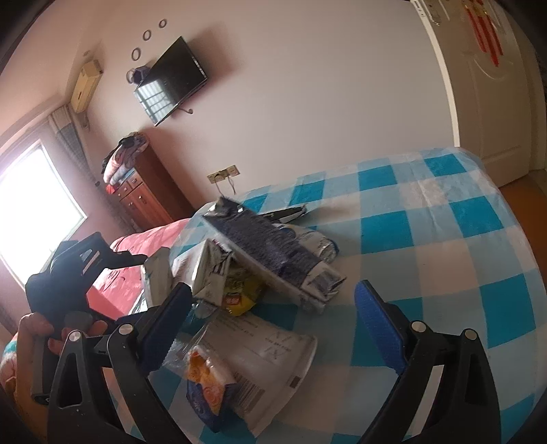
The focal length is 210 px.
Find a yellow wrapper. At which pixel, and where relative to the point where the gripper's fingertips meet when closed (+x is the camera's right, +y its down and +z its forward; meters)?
(239, 294), offset (-0.034, 0.025, 0.052)

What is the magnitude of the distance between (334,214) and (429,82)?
119.2 cm

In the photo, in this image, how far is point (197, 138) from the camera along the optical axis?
1530 mm

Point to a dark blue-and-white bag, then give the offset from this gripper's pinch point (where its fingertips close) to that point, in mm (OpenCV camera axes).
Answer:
[270,249], offset (-5, -20, 19)

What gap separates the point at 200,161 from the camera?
1.694 m

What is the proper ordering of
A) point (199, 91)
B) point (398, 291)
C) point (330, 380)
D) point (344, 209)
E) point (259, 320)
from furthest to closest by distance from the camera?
1. point (199, 91)
2. point (344, 209)
3. point (259, 320)
4. point (398, 291)
5. point (330, 380)

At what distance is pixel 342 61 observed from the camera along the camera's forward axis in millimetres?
846

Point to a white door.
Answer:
[492, 79]

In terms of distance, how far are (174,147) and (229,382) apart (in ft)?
6.471

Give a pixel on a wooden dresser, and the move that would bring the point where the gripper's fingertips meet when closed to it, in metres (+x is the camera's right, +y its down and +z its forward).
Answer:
(144, 195), offset (-1.338, -0.349, 1.690)

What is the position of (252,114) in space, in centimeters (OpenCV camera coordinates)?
(-15.4, -74.3, 126.3)

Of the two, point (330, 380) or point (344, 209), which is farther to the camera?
point (344, 209)

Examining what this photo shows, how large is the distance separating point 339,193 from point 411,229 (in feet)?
0.409

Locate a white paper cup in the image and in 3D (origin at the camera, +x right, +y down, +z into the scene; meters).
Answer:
[270,355], at (-0.004, 0.100, 0.140)

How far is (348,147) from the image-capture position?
121.6 cm

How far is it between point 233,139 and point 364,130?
36.33 inches

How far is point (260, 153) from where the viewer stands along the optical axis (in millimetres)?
1470

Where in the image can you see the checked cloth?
[444,222]

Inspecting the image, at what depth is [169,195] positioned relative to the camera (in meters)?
1.923

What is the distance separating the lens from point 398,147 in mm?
1080

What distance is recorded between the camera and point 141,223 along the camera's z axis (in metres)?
2.255

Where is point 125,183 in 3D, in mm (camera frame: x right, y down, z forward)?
(-1608, -457, 1795)

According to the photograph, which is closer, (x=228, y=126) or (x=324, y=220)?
(x=324, y=220)
